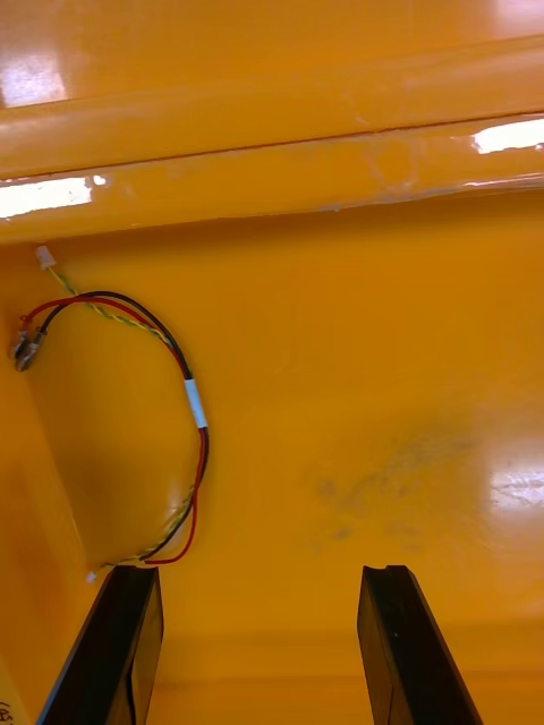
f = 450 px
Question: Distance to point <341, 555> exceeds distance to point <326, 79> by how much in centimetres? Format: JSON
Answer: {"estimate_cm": 13.0}

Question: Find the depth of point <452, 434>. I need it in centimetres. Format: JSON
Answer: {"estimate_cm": 20.4}

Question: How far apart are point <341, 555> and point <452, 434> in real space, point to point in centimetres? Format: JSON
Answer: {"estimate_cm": 8.6}

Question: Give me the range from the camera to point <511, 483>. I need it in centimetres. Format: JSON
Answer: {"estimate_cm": 21.2}

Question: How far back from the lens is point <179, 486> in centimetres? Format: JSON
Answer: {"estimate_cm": 22.0}

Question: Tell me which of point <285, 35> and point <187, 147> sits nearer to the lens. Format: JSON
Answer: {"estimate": "point <187, 147>"}

